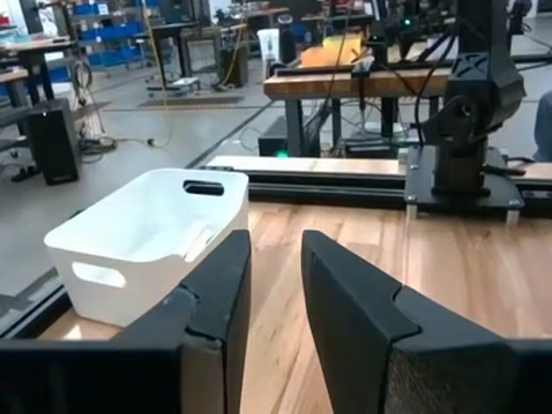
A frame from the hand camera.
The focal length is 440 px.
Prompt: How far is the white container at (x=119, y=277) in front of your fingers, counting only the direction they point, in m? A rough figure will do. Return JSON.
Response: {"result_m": 0.23}

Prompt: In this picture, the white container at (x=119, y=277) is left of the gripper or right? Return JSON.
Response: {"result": "left"}

